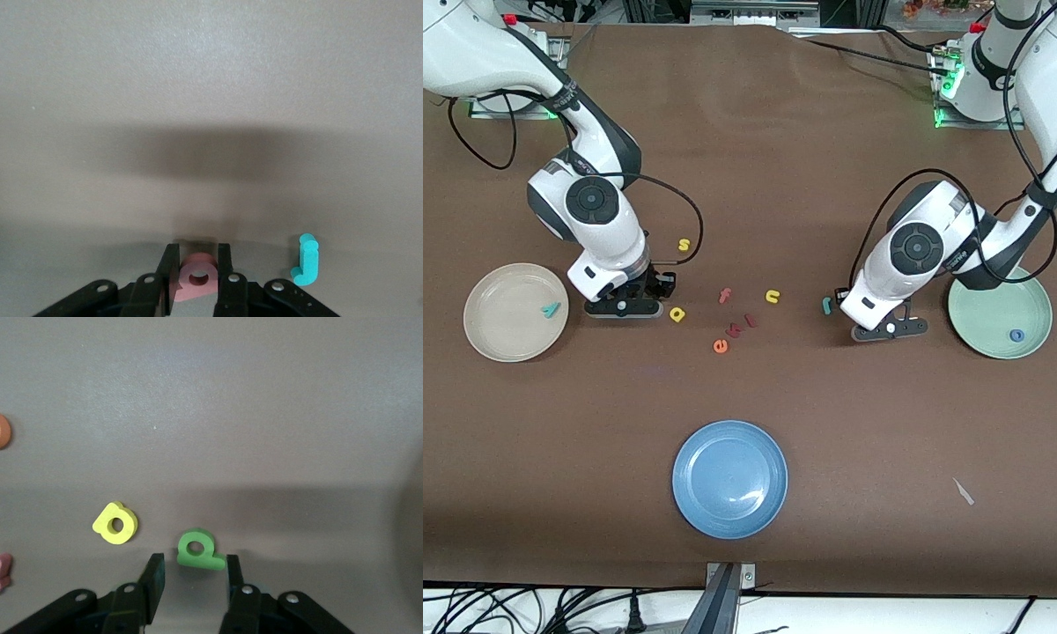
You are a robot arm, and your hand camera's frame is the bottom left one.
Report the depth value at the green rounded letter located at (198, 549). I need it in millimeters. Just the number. 176
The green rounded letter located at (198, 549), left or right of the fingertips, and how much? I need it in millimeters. 1 right
